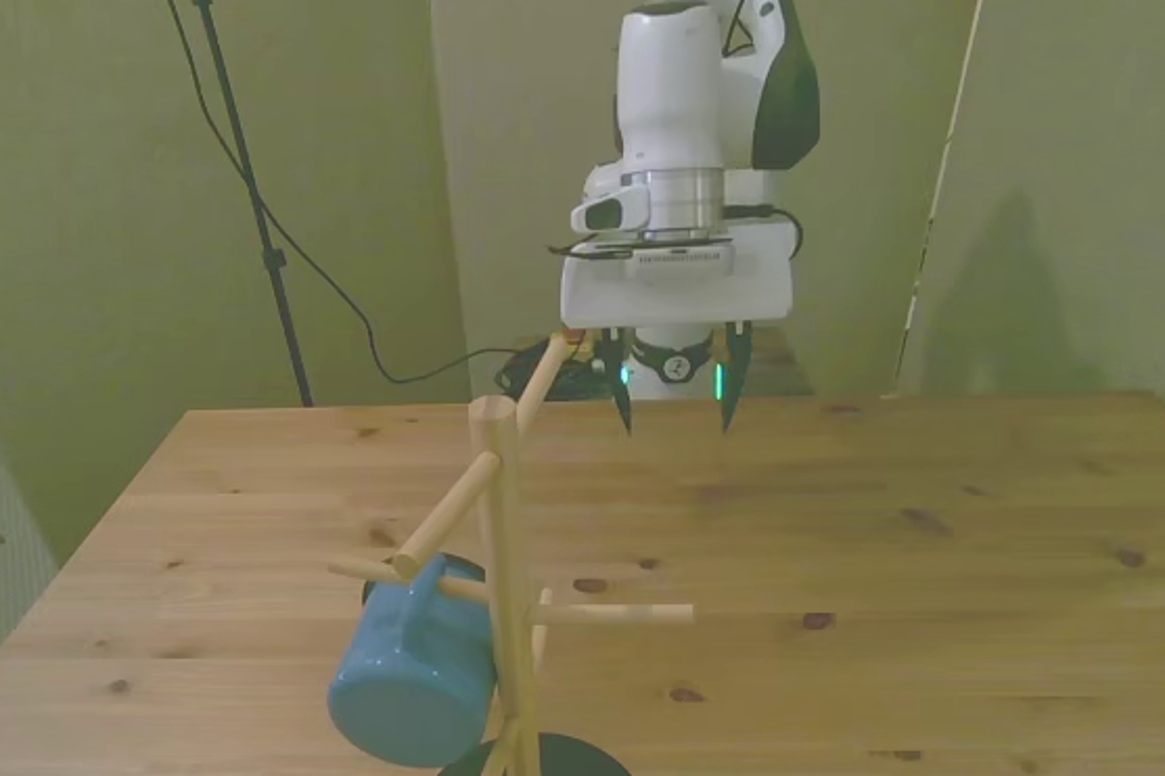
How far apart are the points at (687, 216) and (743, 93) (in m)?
0.137
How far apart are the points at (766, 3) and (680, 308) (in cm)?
30.2
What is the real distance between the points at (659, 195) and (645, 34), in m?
0.119
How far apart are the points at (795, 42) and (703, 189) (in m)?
0.190
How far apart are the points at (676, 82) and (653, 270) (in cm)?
14.5
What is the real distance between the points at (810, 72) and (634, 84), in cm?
16.9
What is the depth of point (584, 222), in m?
0.672
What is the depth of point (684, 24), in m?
0.622
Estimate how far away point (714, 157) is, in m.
0.654
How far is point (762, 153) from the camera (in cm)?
71.9
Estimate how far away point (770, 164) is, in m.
0.729
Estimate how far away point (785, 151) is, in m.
0.712
